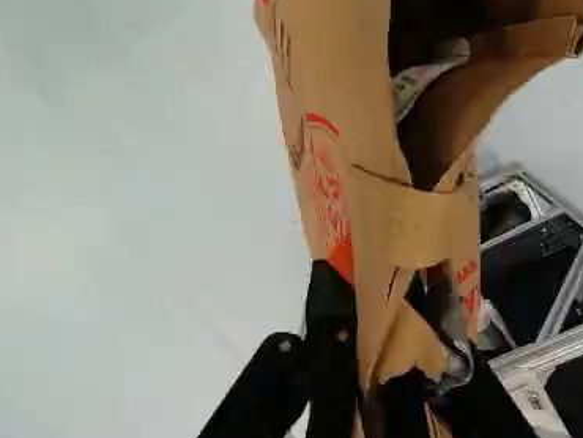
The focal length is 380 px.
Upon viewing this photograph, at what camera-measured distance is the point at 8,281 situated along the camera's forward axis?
1.261 meters

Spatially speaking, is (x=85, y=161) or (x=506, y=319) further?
(x=85, y=161)

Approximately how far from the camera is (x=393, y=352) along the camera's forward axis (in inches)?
4.70

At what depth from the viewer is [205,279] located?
1.135 metres

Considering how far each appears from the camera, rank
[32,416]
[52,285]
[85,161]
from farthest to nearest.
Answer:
[32,416]
[52,285]
[85,161]

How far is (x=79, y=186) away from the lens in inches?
42.75

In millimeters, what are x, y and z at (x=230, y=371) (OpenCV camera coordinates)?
(-174, 462, 1257)

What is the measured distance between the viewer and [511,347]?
501 millimetres

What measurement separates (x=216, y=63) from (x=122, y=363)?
966mm

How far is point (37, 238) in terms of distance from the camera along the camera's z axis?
1.178 m

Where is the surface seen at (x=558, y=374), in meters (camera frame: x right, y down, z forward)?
(0.329, 0.195, 0.429)

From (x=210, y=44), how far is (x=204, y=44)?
0.047 feet

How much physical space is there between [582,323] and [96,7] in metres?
1.085

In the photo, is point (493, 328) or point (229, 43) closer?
point (493, 328)

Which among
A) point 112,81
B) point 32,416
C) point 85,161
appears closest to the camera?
point 112,81

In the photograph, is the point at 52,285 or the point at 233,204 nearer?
the point at 233,204

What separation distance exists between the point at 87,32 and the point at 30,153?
1.166ft

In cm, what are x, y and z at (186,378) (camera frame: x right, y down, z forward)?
(-31.1, 49.1, 130.0)

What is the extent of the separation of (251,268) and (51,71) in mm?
671

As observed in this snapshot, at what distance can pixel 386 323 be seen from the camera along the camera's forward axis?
0.130 meters

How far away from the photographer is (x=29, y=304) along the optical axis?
128.3cm

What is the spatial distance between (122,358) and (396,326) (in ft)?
4.433

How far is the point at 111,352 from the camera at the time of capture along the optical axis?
130.7cm
